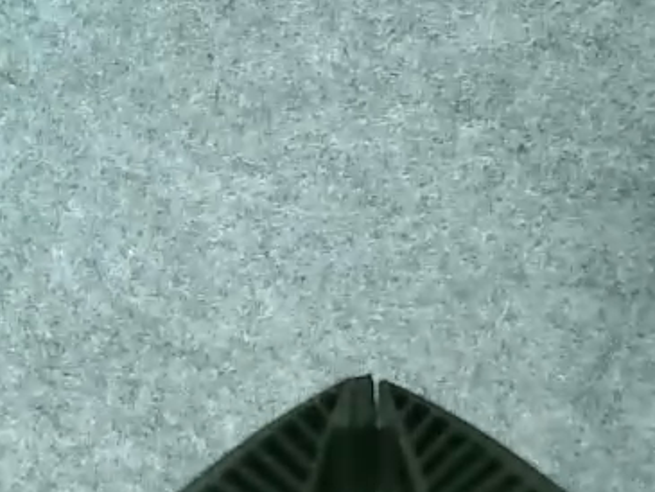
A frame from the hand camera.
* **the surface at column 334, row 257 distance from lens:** 24.5 cm
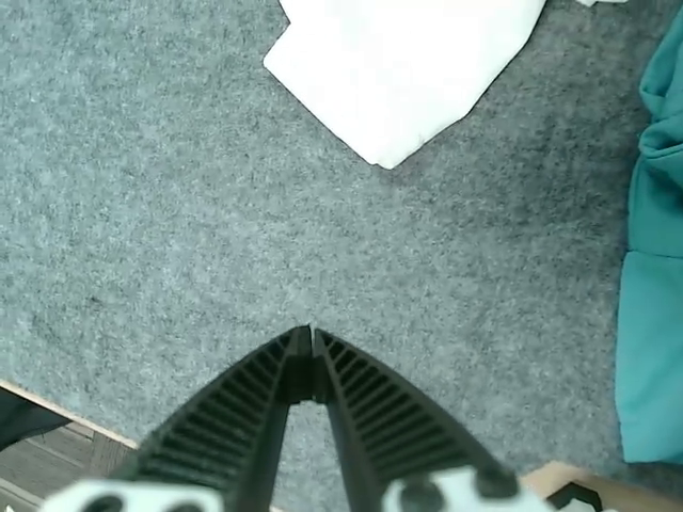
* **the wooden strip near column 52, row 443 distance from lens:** 106.1 cm
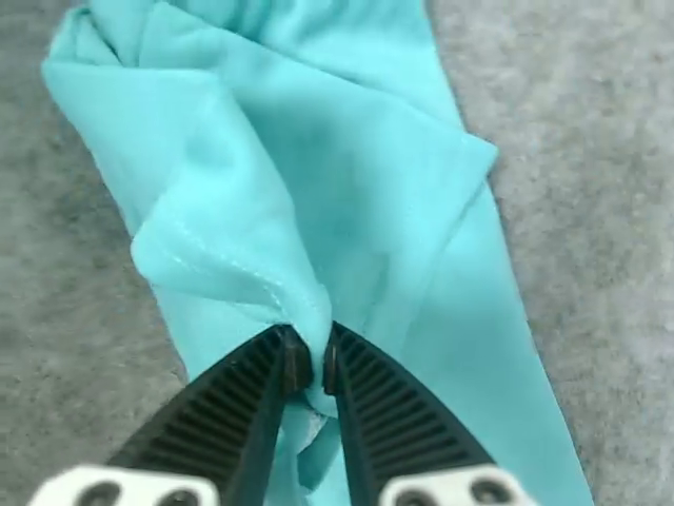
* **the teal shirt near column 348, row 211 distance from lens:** 15.2 cm
